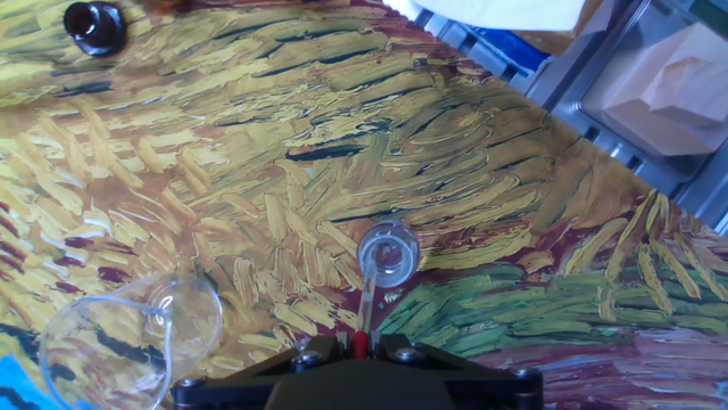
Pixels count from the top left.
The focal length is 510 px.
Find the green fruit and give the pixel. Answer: I don't see a green fruit.
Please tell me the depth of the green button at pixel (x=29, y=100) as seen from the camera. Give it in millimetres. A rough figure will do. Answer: I don't see the green button anywhere in the frame.
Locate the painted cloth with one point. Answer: (x=228, y=148)
